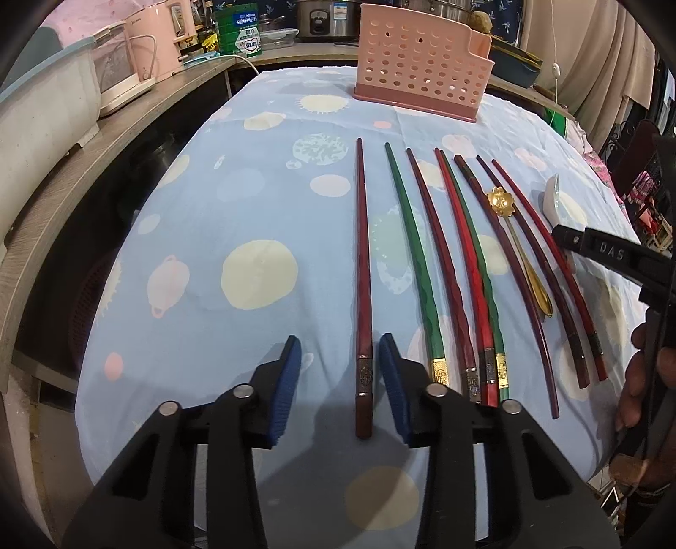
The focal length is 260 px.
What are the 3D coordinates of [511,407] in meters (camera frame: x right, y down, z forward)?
(0.055, 0.043, 0.062)

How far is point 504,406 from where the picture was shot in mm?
63

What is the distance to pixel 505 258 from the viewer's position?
0.16 m

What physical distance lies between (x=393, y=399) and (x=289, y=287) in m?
0.08

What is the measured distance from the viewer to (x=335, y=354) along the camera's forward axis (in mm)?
123

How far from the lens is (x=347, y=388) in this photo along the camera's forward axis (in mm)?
114

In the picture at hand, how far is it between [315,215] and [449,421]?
0.15 metres

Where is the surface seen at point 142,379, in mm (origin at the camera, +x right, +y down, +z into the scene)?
(-112, 60, 108)

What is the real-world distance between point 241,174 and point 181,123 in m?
0.48

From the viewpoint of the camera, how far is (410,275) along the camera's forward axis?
14.9cm

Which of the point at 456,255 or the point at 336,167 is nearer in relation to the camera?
the point at 456,255

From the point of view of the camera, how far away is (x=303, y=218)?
0.559ft

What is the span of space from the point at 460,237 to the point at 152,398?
0.22 meters

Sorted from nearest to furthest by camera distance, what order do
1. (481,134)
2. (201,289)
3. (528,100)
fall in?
(201,289), (481,134), (528,100)

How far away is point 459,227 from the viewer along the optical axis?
17.1 centimetres

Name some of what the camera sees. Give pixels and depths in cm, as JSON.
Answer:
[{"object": "green chopstick", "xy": [416, 270], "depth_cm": 15.0}, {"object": "gold flower spoon", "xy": [513, 240], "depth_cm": 16.7}, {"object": "pink perforated utensil holder", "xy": [420, 63], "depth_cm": 23.8}]

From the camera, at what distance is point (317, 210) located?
17.4cm

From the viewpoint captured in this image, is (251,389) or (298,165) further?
(298,165)
